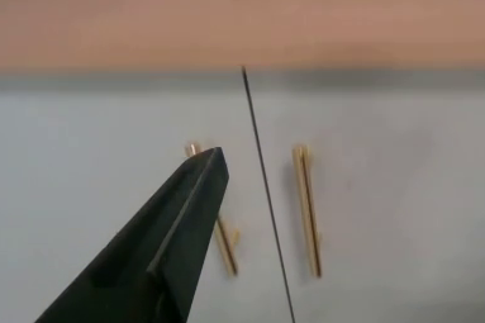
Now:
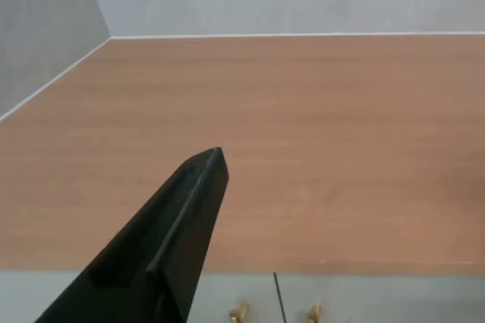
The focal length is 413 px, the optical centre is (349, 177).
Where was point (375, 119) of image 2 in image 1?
out of view
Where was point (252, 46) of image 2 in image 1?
out of view
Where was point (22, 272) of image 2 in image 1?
out of view
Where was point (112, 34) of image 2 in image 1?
out of view
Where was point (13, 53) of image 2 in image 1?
out of view
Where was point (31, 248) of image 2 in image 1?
out of view
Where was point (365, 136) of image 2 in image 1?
out of view
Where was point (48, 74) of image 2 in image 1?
out of view
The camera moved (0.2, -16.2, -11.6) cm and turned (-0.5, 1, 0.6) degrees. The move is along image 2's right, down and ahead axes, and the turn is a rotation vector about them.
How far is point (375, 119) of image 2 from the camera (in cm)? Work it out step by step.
In image 1: out of view, so can't triangulate
Depth by eye: about 57.1 cm
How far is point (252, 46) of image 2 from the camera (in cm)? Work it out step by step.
In image 1: out of view, so can't triangulate
Depth by eye: about 80.1 cm
